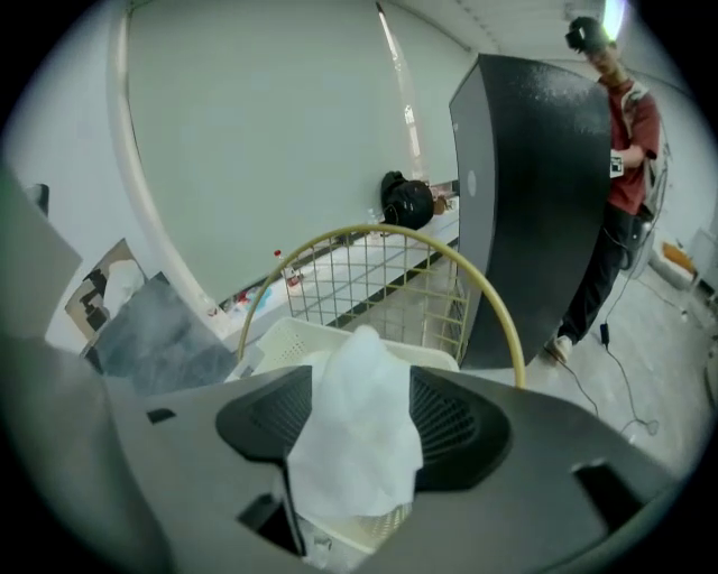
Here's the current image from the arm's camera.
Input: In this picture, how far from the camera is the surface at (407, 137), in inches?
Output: It's about 42.8 in away.
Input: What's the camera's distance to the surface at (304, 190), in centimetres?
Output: 83.3 cm from the camera.
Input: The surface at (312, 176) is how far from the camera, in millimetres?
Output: Roughly 827 mm.
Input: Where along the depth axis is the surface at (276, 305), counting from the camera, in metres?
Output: Depth: 0.787 m.
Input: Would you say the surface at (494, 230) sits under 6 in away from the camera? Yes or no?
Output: No
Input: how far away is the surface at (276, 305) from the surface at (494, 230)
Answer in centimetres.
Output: Close to 89.0 cm.
